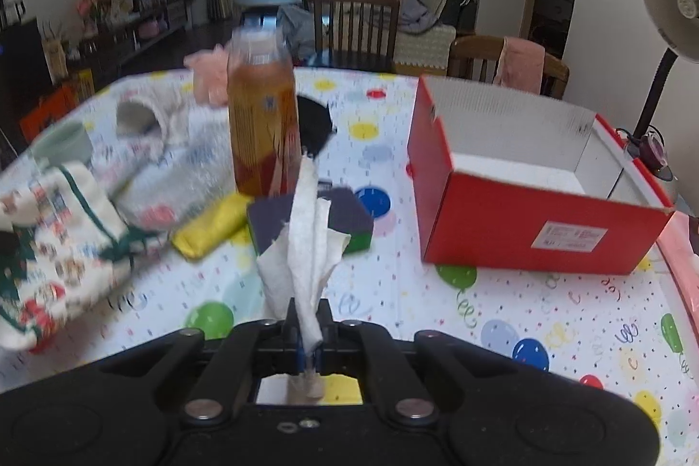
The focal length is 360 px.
### For a 4 in opening, is the juice bottle narrow enough?
Yes

### Tell me the distance from the viewpoint to the red box at (589, 212). (in inches)
Approx. 9.3 in

### Depth reading at the juice bottle? (in inches)
Approx. 11.0 in

